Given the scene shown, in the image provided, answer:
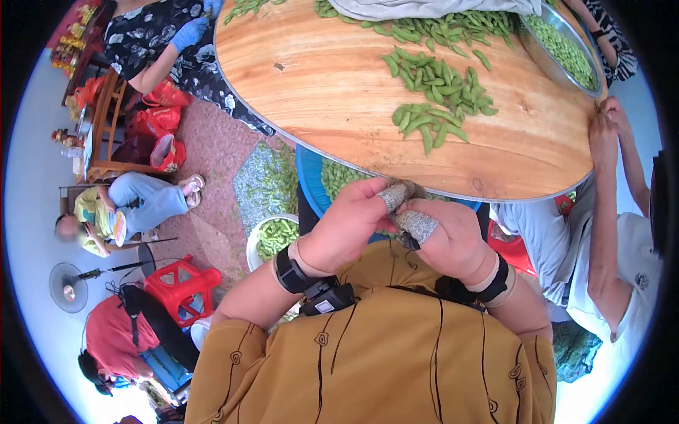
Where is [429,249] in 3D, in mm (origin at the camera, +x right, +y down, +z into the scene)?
(81, 38, 175)

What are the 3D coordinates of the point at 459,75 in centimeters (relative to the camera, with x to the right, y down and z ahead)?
(18.7, -19.9, 24.7)

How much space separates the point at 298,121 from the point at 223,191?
1152 millimetres

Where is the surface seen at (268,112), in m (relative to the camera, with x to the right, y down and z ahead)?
(-0.111, -0.153, 0.322)

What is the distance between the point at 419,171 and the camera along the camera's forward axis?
27.5 centimetres

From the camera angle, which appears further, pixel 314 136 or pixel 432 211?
pixel 314 136

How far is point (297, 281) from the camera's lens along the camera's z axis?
0.750ft

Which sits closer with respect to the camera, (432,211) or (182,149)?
(432,211)

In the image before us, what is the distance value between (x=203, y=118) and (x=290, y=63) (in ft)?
4.523

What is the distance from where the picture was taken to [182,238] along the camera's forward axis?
1377 millimetres

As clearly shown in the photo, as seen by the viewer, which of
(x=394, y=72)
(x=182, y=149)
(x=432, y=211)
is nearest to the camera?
(x=432, y=211)

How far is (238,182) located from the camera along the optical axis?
121.2cm

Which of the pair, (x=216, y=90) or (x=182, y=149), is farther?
(x=182, y=149)

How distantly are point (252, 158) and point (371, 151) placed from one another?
1073 mm

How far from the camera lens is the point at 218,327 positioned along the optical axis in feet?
0.721

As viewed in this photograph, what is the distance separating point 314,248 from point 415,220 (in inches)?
4.12

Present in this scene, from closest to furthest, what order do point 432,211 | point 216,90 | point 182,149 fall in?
point 432,211 → point 216,90 → point 182,149

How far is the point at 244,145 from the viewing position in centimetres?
121.0

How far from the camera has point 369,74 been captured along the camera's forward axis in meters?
0.285

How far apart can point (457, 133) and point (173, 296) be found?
1.359 m

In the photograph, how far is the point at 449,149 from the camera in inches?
10.34

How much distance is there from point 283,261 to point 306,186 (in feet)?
0.811

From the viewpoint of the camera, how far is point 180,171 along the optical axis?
1.381 meters
